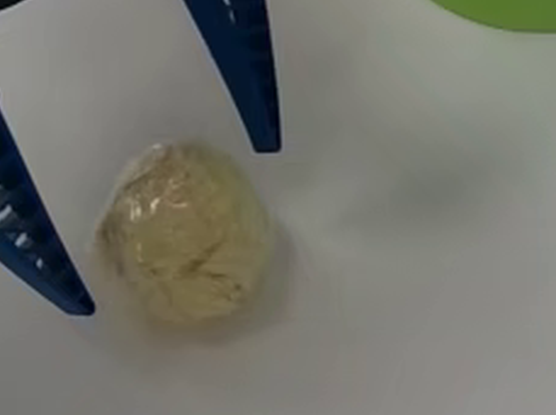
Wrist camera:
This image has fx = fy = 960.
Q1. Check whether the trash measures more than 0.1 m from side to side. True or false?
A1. false

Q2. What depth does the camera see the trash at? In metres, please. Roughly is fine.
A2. Roughly 0.34 m from the viewpoint.

